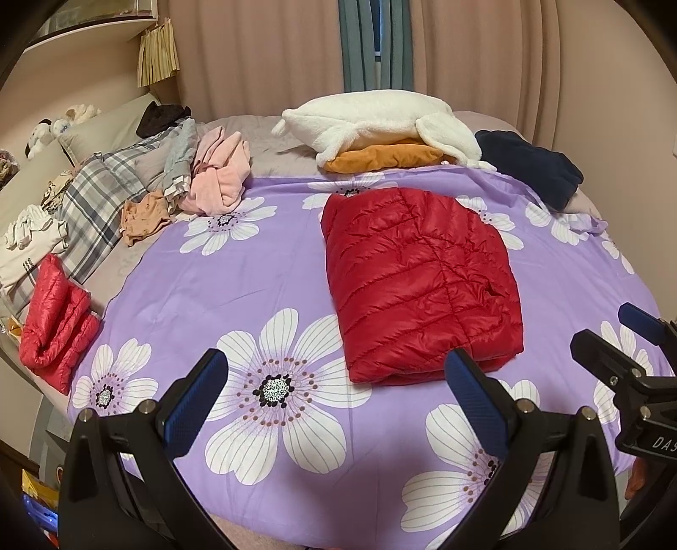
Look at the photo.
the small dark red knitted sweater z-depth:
Small dark red knitted sweater not visible.
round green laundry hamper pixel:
No round green laundry hamper in view.
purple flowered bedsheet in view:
Yes.
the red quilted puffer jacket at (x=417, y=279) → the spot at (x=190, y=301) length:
37 cm.
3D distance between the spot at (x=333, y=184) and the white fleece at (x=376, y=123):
19 cm.
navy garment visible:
Yes.
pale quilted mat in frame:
No.
